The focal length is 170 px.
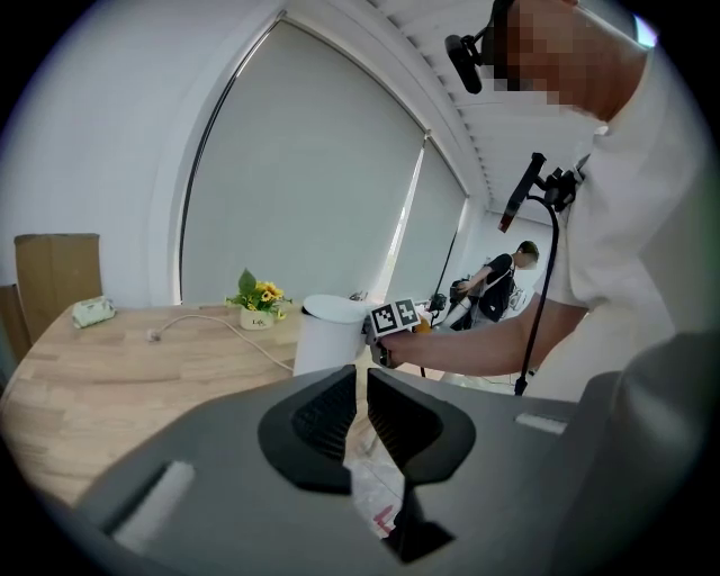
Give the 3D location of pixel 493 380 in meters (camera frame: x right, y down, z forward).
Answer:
(1.708, 1.221, 1.664)

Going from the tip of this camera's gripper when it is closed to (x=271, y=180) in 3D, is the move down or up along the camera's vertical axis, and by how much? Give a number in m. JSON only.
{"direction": "up", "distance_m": 0.662}

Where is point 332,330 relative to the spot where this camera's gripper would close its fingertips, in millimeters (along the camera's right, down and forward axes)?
(-57, 29, 193)

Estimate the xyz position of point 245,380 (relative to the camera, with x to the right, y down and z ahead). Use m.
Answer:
(-0.290, 0.245, 0.354)

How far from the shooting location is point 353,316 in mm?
334

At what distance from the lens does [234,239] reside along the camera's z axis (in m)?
0.820

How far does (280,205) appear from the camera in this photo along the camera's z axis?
0.925m

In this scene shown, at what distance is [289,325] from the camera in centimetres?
66.9

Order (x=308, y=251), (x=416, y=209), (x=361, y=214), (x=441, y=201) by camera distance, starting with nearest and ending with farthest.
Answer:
1. (x=308, y=251)
2. (x=361, y=214)
3. (x=416, y=209)
4. (x=441, y=201)

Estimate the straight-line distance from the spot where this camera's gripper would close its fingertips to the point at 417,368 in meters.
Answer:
0.577

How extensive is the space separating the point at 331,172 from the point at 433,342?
3.940 ft

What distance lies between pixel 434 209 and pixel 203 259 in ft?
7.921

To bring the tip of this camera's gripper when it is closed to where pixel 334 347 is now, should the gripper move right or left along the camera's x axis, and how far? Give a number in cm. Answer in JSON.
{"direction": "left", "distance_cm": 5.5}

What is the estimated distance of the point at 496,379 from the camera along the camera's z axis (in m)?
1.692

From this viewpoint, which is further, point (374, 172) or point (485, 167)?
point (485, 167)

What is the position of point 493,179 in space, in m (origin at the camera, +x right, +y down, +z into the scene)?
(2.283, -1.808, 2.168)

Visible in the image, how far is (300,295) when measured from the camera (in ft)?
4.121

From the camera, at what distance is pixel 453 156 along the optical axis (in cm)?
172.1

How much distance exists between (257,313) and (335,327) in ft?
1.348

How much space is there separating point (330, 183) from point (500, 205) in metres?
3.733

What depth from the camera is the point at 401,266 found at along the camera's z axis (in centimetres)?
192.9

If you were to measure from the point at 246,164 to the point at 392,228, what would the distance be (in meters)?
1.342

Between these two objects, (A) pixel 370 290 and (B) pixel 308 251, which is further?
(A) pixel 370 290

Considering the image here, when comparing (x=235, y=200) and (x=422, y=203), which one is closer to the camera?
(x=235, y=200)

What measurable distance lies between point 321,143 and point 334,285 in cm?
107.3

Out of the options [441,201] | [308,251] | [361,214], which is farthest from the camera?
[441,201]

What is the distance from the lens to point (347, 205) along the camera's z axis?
4.028 feet
